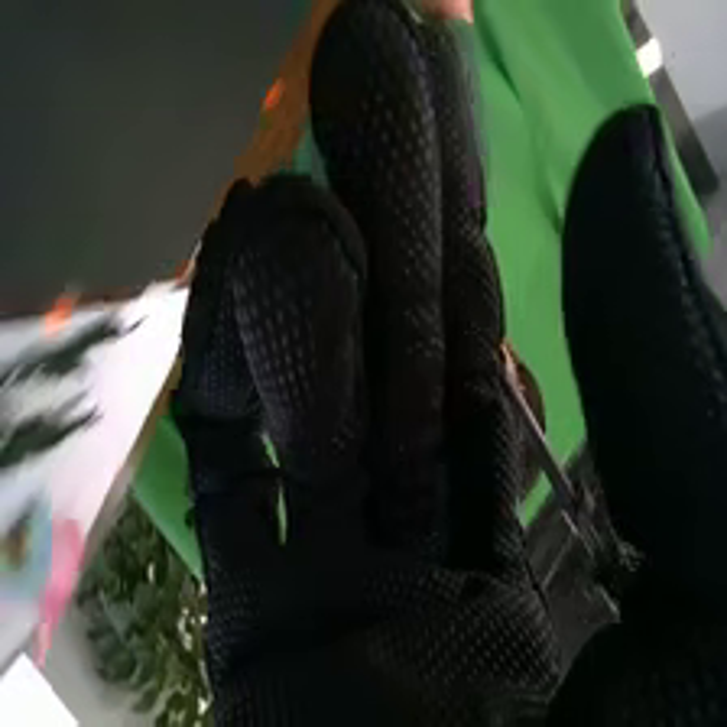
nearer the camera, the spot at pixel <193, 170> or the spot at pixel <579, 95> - The spot at pixel <193, 170>.
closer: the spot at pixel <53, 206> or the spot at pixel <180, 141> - The spot at pixel <53, 206>.
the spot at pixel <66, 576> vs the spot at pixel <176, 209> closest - The spot at pixel <176, 209>.
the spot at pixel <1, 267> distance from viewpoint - 0.14 m.
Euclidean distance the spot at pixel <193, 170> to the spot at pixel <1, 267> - 0.10 m.
